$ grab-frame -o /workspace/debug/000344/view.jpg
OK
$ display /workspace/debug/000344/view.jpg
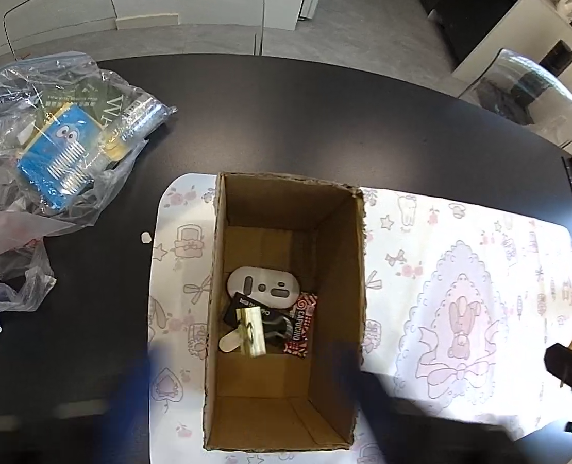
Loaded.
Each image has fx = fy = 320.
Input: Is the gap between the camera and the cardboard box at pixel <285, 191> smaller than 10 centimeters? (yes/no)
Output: no
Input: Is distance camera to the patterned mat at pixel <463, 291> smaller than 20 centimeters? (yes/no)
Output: no
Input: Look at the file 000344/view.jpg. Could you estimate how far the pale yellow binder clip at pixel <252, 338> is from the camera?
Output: 28.6 centimeters
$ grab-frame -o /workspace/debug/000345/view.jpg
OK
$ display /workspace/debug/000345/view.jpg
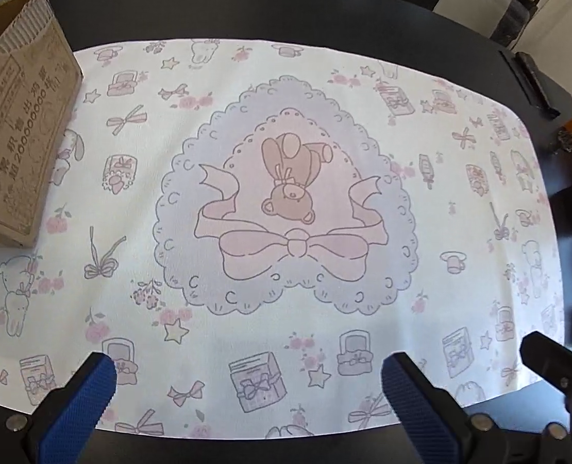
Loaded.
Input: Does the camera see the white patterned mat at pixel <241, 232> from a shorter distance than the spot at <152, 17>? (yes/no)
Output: yes
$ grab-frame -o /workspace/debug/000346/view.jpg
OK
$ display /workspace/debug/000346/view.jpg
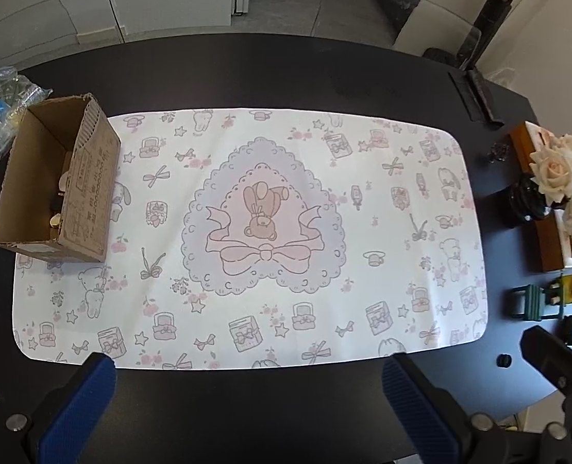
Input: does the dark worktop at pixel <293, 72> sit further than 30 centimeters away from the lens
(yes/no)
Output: yes
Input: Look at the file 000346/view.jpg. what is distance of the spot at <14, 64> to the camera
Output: 127.4 centimeters
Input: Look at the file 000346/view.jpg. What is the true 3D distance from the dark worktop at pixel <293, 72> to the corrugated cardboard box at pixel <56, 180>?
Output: 44.6 centimeters
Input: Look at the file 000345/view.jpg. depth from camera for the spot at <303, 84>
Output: 30.8 centimeters
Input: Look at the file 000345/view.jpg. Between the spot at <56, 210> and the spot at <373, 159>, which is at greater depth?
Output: the spot at <373, 159>
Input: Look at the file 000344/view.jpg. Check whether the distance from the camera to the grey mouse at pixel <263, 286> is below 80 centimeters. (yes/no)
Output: yes
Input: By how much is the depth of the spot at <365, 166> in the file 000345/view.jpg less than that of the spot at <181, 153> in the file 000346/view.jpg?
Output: 16.3 centimeters
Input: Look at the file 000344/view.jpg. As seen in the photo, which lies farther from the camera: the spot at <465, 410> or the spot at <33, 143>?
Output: the spot at <465, 410>
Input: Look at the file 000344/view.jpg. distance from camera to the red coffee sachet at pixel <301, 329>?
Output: 31.6 centimeters
